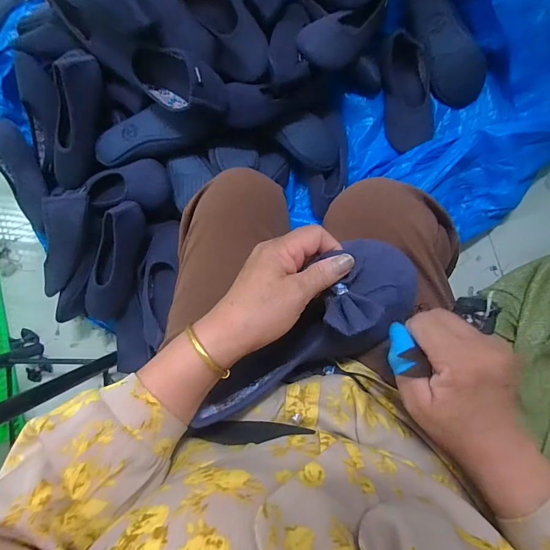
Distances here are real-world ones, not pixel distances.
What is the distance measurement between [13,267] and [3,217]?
0.464 feet

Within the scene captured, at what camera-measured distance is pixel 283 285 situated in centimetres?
25.9

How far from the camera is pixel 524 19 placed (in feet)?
2.187

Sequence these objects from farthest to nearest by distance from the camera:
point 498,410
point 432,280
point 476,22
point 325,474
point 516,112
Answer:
point 516,112
point 476,22
point 432,280
point 498,410
point 325,474

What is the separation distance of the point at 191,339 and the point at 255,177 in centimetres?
19.1

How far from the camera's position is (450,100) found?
76.0 centimetres

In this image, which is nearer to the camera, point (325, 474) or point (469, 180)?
point (325, 474)

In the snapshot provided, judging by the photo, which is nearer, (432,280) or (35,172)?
(432,280)

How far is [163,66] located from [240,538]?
74.0 cm

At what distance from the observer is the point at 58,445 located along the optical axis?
0.224 meters

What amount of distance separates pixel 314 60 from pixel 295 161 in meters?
0.194

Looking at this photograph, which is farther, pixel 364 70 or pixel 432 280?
pixel 364 70

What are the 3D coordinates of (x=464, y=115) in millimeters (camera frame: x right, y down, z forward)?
(417, -351, 761)

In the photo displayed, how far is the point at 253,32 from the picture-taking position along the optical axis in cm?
66.4

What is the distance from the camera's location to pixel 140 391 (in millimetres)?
247

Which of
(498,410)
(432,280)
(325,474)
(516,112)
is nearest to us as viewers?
(325,474)

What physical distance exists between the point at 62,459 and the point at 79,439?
14 millimetres

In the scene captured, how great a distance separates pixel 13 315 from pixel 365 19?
107.1 centimetres

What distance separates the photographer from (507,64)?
27.84 inches

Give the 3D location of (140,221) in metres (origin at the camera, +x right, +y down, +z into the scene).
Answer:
(-0.275, -0.109, 0.707)

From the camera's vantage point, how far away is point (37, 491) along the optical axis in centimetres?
21.4

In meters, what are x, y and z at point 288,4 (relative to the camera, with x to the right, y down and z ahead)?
(0.026, -0.543, 0.696)

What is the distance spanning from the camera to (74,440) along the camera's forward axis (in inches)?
8.79
